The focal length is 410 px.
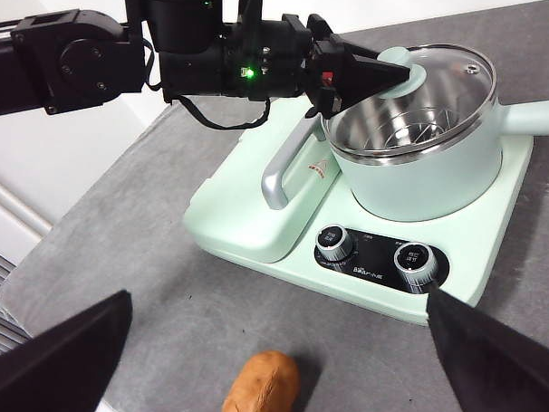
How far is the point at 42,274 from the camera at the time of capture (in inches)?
30.20

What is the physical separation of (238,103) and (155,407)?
23.88 inches

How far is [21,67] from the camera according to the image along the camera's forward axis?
285 mm

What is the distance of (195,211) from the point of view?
1.714 feet

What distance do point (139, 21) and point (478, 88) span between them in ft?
0.922

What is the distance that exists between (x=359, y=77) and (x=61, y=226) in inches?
29.35

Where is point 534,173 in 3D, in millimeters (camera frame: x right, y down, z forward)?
(278, -35, 435)

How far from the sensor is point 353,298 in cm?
38.9

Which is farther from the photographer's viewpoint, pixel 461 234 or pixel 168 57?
pixel 461 234

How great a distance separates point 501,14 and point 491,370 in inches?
28.66

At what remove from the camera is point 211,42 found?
309 mm

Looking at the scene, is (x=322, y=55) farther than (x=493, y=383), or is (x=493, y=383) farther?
(x=322, y=55)

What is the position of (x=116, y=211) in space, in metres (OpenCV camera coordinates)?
(-0.307, 0.011, 0.800)

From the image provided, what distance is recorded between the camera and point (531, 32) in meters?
0.588

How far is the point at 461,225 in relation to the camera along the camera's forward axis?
0.371 m

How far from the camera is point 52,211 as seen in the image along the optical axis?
146.0cm

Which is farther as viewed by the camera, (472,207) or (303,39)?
(472,207)
